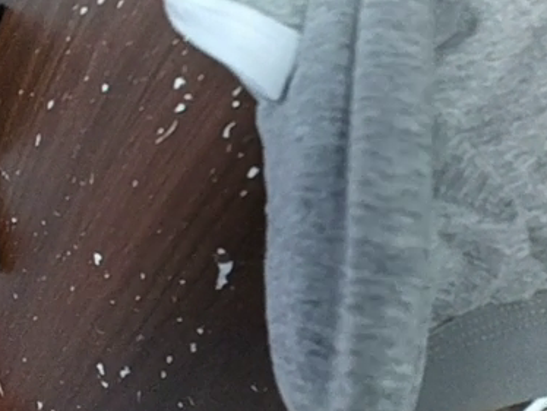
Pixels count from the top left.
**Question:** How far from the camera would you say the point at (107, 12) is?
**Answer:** Approximately 20.2cm.

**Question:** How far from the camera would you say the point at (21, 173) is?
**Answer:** Approximately 23.3cm.

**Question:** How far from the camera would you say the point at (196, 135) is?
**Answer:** Approximately 17.8cm.

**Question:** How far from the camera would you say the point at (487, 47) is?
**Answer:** Approximately 11.2cm.

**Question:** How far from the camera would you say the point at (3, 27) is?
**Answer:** Approximately 24.6cm.

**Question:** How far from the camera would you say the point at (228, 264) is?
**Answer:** Approximately 17.2cm.

